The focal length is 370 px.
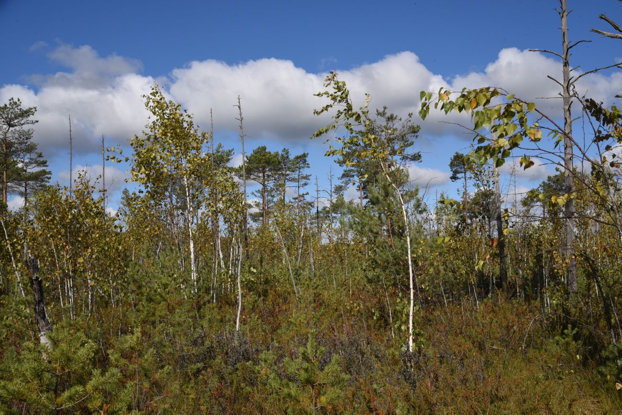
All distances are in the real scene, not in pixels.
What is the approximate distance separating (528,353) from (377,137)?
4110mm

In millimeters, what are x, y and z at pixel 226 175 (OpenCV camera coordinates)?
(-2170, -824, 9422)

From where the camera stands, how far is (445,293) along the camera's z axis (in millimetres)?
9273

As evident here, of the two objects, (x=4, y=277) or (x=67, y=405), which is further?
(x=4, y=277)

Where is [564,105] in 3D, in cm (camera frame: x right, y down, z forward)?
(503, -202, 727)

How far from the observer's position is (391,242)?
6.35m

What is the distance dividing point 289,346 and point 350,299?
250 cm

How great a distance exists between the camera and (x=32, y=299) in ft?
22.4

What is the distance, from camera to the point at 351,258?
16828 millimetres

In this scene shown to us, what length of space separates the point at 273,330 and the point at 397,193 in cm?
419

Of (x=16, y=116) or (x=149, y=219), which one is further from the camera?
(x=16, y=116)

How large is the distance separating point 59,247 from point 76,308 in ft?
8.09

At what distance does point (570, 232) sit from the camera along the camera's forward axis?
7316 millimetres

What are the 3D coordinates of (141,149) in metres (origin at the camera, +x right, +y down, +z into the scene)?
(-4.00, -1.37, 8.66)

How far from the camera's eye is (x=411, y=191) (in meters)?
7.66

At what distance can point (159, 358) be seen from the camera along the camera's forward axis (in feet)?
19.3

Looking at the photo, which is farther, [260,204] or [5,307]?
[260,204]

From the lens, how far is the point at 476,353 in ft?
18.9

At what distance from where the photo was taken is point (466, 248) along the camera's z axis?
11.1m

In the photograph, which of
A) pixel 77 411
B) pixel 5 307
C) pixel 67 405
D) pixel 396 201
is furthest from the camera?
pixel 5 307

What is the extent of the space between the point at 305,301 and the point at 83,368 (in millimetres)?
4941

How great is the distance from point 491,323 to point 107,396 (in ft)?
21.2

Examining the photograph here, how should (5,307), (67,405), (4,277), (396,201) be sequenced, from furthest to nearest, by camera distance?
1. (4,277)
2. (5,307)
3. (396,201)
4. (67,405)
